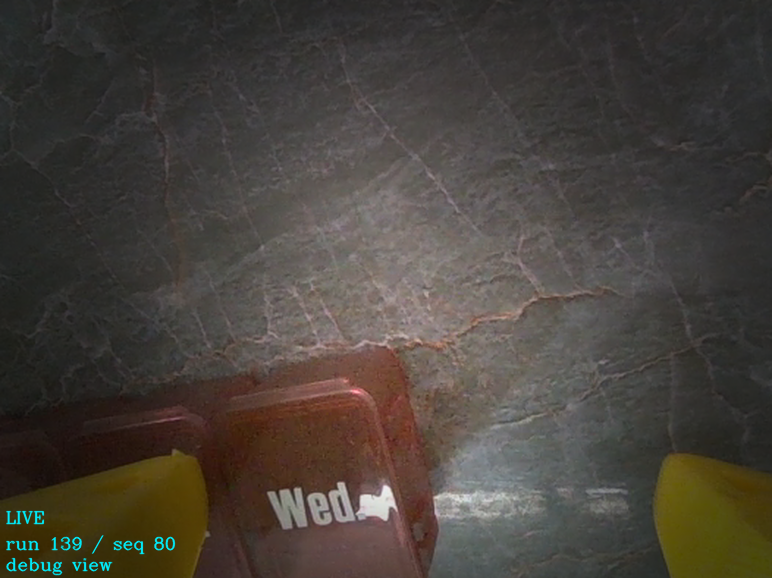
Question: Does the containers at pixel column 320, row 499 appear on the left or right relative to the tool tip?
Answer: Left.

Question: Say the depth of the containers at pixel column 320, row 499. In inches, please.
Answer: 3.6 inches.

